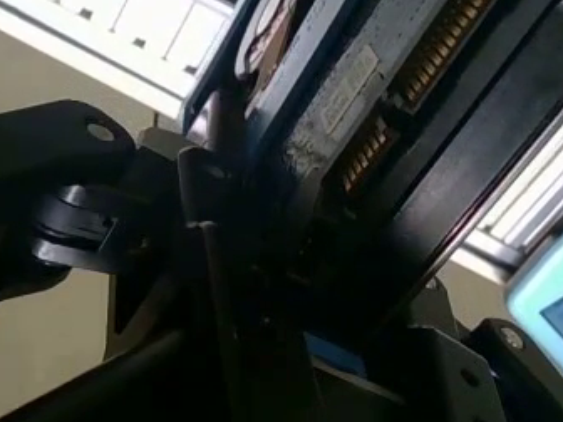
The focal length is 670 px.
In this image, the depth of the spot at (356, 375) is roughly 101mm.
From the lens, the spot at (220, 226) is about 103mm away.
The spot at (377, 270) and the spot at (356, 375) sit about 19mm from each other.
The distance from the spot at (257, 42) to the spot at (304, 220) is 75mm.
The depth at the spot at (397, 307) is 112mm.
The distance of the spot at (220, 226) from the spot at (191, 190) is about 13mm.
Looking at the spot at (191, 190) and the spot at (257, 42), what sits nearer the lens is the spot at (191, 190).
